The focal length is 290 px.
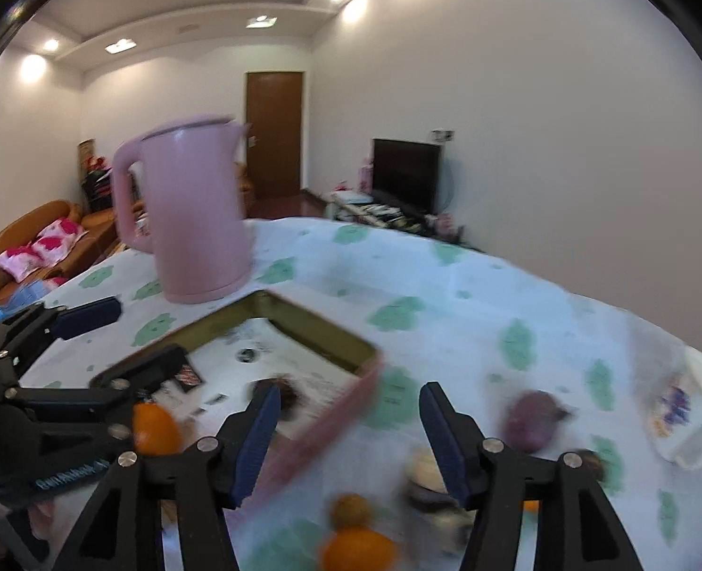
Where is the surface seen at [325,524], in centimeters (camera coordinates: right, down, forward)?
(-1.5, 14.0, 12.8)

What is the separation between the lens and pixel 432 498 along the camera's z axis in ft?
0.404

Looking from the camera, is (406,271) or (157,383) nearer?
(157,383)

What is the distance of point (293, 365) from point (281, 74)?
14.908 feet

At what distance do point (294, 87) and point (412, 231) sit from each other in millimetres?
3473

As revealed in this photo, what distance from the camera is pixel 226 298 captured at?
343 mm

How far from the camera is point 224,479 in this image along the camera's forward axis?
0.058m

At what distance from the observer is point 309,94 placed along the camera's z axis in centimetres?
358.4

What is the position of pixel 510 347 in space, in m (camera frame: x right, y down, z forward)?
(0.175, 0.064, 0.278)

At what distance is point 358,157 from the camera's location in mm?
2631

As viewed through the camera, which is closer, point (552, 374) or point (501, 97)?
point (552, 374)

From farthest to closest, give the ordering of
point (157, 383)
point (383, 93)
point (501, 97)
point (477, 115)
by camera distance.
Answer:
point (383, 93)
point (477, 115)
point (501, 97)
point (157, 383)

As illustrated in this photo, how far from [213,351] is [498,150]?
155.6cm

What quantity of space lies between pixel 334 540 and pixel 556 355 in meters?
0.293

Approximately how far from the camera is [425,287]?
33.9cm

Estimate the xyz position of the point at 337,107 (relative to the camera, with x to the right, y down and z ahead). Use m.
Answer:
(-0.149, -2.038, 2.856)

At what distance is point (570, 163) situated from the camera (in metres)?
0.903

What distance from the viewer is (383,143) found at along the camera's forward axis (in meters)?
1.952

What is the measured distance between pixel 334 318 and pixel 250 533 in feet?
0.765

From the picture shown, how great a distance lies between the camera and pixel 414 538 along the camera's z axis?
12.0cm

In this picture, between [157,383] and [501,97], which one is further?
[501,97]

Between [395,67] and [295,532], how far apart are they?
8.428 ft

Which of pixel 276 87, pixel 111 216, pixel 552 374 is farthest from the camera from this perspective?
pixel 276 87
